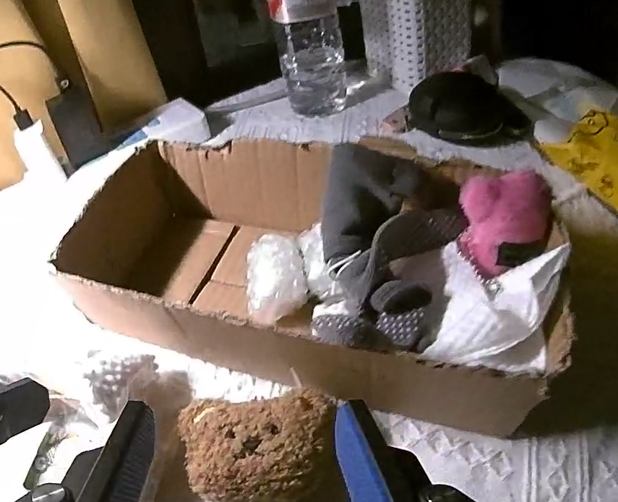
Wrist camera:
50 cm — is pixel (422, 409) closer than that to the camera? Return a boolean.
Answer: true
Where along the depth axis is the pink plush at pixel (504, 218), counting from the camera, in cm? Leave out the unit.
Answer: 20.4
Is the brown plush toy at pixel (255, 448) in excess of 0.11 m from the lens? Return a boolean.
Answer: true
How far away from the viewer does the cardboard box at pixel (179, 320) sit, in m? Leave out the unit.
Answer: 0.198
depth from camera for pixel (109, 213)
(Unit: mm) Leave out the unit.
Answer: 269
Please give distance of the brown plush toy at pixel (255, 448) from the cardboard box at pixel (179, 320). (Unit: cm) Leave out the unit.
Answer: 6.8
